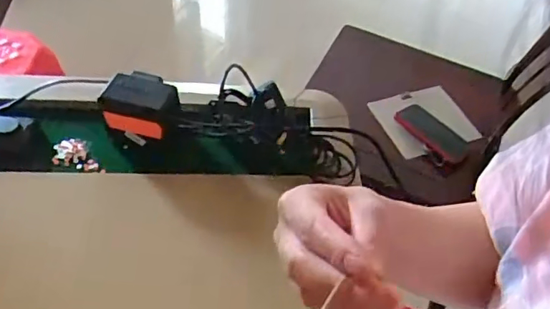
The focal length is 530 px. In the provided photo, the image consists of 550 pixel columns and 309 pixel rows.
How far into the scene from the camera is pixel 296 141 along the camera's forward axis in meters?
0.59

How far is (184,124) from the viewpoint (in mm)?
587

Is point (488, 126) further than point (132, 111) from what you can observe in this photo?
Yes

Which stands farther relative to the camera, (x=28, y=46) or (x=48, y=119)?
(x=28, y=46)

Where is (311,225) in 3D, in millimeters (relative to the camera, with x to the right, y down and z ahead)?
(18, 36, 267)

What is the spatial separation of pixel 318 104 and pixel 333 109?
0.066 ft

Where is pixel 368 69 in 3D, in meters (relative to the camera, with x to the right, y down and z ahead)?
(0.220, -0.200, 1.260)

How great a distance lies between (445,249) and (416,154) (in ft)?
2.12

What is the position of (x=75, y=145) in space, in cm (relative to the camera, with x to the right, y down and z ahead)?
(-22.5, -1.0, 60.2)

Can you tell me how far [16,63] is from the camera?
92.4cm

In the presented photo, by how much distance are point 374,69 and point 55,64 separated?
2.276 ft

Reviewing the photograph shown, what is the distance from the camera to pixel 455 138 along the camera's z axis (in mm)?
1085

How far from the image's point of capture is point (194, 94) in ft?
2.19

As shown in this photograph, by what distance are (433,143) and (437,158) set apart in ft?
0.12

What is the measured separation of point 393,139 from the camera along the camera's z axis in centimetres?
108.8

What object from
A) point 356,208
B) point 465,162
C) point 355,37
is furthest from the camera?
point 355,37

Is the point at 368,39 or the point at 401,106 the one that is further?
the point at 368,39

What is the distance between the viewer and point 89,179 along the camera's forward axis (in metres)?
0.56

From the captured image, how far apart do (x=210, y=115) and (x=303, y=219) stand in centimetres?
33.4

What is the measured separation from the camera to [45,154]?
602 mm

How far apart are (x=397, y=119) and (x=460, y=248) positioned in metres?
0.69

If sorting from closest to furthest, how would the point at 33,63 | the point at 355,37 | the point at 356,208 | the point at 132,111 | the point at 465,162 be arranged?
1. the point at 356,208
2. the point at 132,111
3. the point at 33,63
4. the point at 465,162
5. the point at 355,37

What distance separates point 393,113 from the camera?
1.10 m
